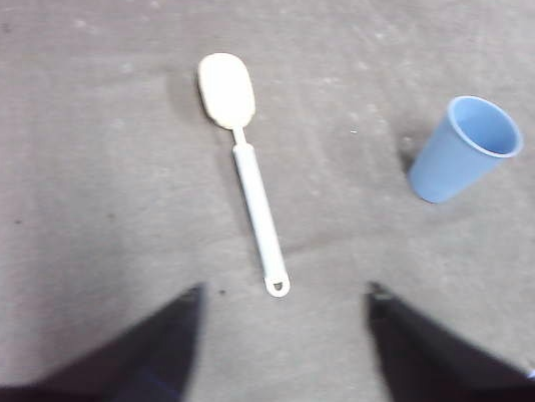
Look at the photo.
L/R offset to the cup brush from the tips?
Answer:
0.044 m left
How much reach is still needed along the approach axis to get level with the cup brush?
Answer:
0.338 m
